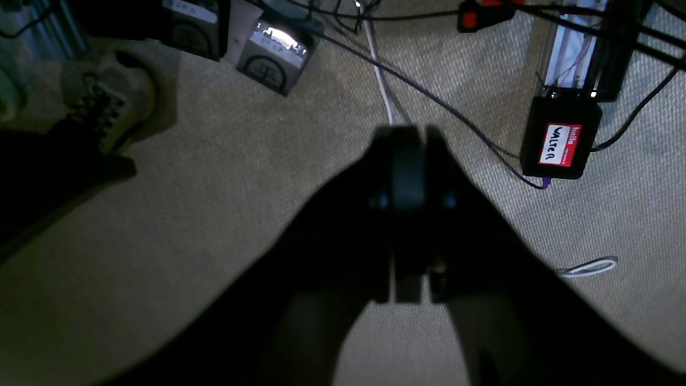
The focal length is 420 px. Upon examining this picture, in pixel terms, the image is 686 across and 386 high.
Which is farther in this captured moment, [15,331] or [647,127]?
[15,331]

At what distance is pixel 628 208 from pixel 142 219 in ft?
3.46

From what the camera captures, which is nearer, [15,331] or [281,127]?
[281,127]

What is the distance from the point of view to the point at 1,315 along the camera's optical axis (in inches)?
55.83

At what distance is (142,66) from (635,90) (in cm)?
85.0

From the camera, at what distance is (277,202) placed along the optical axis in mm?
939

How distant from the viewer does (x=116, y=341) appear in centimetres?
137.5

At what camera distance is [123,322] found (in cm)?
131.2

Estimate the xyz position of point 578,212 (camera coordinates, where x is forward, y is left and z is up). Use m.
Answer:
(0.755, -0.458, -0.038)

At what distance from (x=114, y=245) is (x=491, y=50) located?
39.20 inches

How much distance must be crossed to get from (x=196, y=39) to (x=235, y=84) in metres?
0.12

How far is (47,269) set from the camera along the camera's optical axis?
1240 millimetres

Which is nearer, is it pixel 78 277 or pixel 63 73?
pixel 63 73

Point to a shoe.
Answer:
[110, 96]

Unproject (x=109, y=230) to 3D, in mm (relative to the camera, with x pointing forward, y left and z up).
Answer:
(1094, 551, -88)

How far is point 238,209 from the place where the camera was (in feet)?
3.20

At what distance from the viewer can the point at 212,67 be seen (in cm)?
77.6

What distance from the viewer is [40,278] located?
1.27 metres
